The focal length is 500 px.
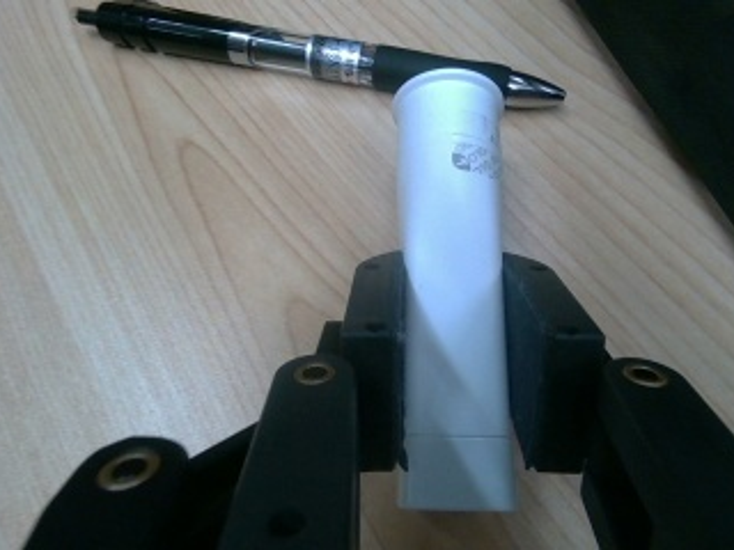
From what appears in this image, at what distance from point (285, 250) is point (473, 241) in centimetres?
5.3

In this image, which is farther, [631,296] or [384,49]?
[384,49]

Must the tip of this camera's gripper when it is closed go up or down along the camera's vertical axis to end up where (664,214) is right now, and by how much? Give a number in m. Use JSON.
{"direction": "up", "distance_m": 0.022}

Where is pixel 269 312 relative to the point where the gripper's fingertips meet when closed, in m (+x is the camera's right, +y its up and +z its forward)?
(-0.040, -0.003, 0.010)

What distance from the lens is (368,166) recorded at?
0.449ft

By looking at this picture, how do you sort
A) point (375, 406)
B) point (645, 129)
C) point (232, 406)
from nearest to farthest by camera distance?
point (375, 406) < point (232, 406) < point (645, 129)

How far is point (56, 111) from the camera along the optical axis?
0.497ft

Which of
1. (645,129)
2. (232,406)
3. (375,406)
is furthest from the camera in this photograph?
(645,129)

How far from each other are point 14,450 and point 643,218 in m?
0.16

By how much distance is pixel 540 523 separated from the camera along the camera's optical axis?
0.09 metres

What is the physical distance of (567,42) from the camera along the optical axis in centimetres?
15.2

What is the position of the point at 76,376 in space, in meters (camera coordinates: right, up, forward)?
(-0.066, -0.023, 0.118)

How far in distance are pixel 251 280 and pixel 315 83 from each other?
0.07 meters

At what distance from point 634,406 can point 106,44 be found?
178mm

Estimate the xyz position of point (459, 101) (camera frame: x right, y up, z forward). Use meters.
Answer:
(0.019, 0.035, 0.100)

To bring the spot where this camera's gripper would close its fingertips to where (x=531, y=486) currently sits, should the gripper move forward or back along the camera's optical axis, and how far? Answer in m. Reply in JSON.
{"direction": "back", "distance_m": 0.028}

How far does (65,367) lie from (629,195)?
146 mm

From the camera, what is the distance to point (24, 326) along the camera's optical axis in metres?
0.12

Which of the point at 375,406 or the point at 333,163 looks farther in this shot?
the point at 333,163

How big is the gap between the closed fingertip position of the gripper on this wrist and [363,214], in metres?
0.03

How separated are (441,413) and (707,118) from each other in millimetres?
104

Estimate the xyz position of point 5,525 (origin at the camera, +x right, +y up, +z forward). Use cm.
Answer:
(-7.3, -5.1, 10.6)

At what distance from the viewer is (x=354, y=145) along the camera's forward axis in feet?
0.46

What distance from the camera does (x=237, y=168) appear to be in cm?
13.9

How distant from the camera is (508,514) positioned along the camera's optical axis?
84 millimetres

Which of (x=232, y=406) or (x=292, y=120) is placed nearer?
(x=232, y=406)

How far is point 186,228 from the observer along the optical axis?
5.21 inches
